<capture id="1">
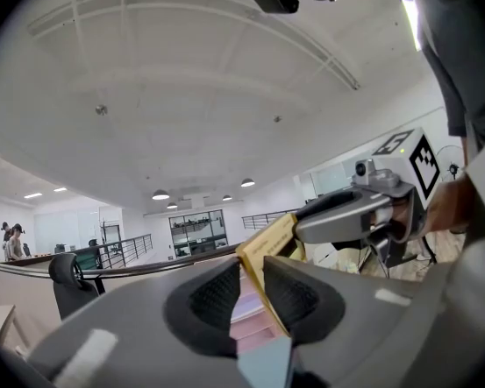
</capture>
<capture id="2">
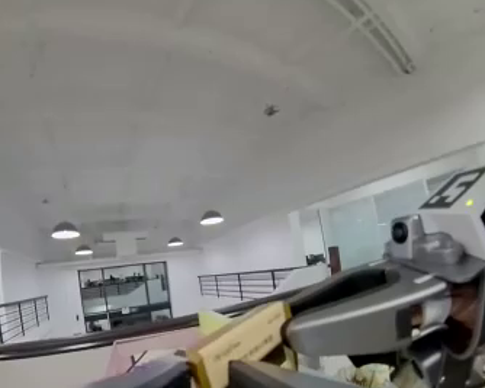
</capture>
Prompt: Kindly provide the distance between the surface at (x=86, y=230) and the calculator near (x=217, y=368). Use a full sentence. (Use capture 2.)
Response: The surface at (x=86, y=230) and the calculator near (x=217, y=368) sit about 6.48 m from each other.

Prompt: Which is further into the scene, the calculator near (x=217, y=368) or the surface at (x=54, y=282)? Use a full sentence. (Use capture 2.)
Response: Checking the calculator near (x=217, y=368) against the surface at (x=54, y=282), the farther from the camera turns out to be the surface at (x=54, y=282).

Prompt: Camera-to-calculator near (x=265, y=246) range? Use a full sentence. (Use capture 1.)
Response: Along the camera's viewing axis, the calculator near (x=265, y=246) is 0.12 m out.

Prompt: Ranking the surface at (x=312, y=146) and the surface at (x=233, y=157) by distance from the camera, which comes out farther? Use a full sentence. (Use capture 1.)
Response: Of the surface at (x=312, y=146) and the surface at (x=233, y=157), the camera is farther from the surface at (x=233, y=157).

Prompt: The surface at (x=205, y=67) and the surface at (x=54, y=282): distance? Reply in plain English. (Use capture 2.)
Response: Straight-line distance, the surface at (x=205, y=67) to the surface at (x=54, y=282): 6.68 m.

